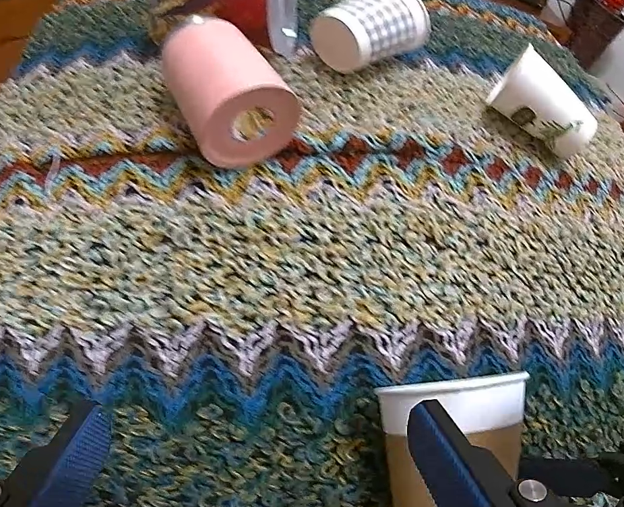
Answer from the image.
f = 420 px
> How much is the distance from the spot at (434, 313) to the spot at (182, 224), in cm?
15.7 cm
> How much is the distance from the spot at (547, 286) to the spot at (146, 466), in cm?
27.5 cm
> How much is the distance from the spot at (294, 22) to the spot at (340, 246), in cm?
22.6 cm
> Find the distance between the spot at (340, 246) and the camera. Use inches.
9.6 in
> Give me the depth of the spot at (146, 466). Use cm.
17.2 cm
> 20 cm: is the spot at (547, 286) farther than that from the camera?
Yes
